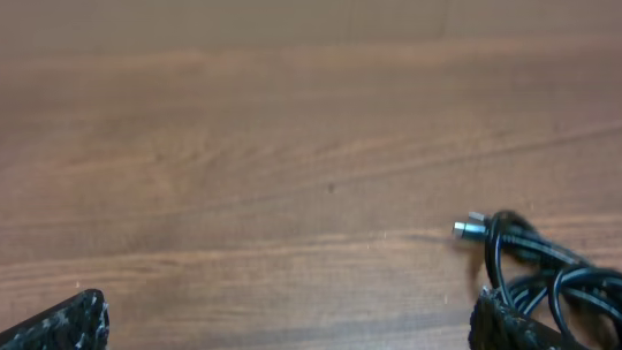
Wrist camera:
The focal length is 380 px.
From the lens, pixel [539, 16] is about 60.4 centimetres away.
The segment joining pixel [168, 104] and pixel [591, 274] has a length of 42.5 centimetres.
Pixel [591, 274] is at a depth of 22.9 centimetres.
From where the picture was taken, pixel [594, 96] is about 46.9 centimetres away.
